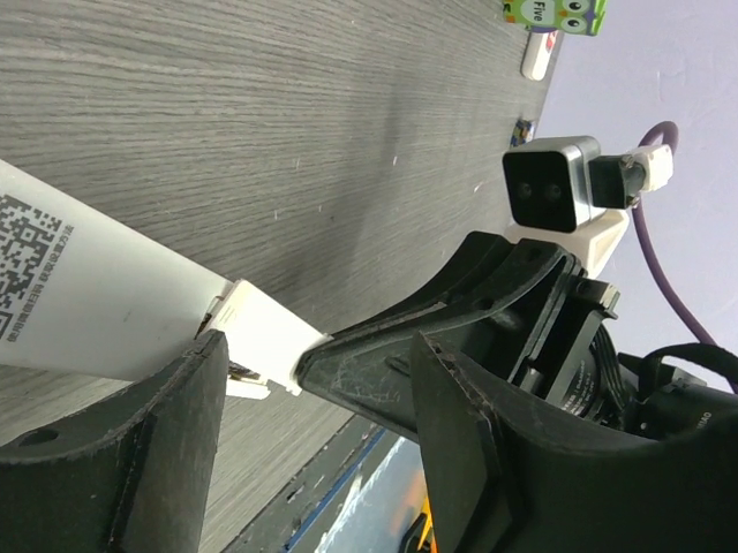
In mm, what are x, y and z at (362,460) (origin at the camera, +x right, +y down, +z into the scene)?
(-6, 155, 419)

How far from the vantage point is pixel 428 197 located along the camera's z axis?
0.368m

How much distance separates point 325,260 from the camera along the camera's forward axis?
0.819ft

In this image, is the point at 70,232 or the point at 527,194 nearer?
the point at 70,232

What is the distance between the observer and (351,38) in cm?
20.5

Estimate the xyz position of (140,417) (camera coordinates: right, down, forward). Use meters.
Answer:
(-0.037, 0.023, 0.078)

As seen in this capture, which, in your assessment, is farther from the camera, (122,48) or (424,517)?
(424,517)

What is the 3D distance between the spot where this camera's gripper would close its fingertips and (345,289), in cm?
13.5

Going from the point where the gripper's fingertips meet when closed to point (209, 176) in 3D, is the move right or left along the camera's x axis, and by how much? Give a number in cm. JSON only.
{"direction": "left", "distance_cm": 3.8}

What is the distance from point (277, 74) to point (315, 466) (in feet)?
0.829

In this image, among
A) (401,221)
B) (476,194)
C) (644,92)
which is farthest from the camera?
(644,92)

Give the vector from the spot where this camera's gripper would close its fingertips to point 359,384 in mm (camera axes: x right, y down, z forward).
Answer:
(9, 23, 43)

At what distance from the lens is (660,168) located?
0.773 ft

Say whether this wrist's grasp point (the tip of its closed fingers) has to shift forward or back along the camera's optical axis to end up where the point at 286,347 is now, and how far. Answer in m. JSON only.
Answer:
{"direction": "forward", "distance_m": 0.028}

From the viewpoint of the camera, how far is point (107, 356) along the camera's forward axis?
0.112 m

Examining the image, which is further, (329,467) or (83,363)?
(329,467)

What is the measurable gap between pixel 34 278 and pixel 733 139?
2.658 ft

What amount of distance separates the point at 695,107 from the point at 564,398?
2.084ft

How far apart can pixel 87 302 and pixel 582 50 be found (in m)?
0.776

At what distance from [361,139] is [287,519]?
23.6cm

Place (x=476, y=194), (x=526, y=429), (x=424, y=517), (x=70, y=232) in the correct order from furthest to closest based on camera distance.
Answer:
(x=424, y=517) → (x=476, y=194) → (x=70, y=232) → (x=526, y=429)

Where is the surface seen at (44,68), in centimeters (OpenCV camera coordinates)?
(-6.9, -4.4, 10.0)

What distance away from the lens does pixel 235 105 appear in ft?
0.513

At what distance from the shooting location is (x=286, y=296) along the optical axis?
0.225 meters

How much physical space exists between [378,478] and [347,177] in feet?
1.172

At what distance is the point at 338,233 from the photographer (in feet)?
0.827

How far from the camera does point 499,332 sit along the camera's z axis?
212 millimetres
